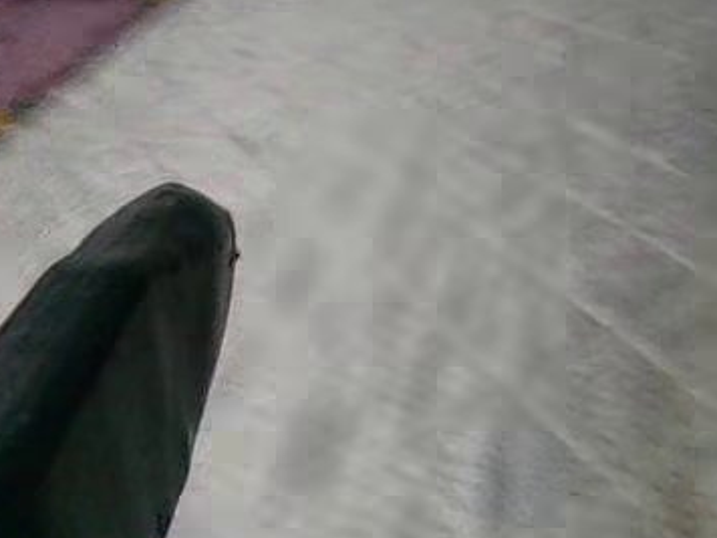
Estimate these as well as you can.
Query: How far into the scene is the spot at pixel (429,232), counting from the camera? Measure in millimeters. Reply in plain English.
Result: The spot at pixel (429,232) lies at roughly 757 mm from the camera.
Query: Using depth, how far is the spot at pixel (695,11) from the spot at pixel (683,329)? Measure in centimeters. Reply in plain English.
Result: The actual distance between the spot at pixel (695,11) and the spot at pixel (683,329) is close to 57.4 cm.
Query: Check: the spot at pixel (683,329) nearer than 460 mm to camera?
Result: No.
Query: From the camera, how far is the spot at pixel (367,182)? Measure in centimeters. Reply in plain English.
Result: From the viewpoint of this photo, the spot at pixel (367,182) is 84.7 cm away.
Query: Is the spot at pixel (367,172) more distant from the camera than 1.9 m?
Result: No.
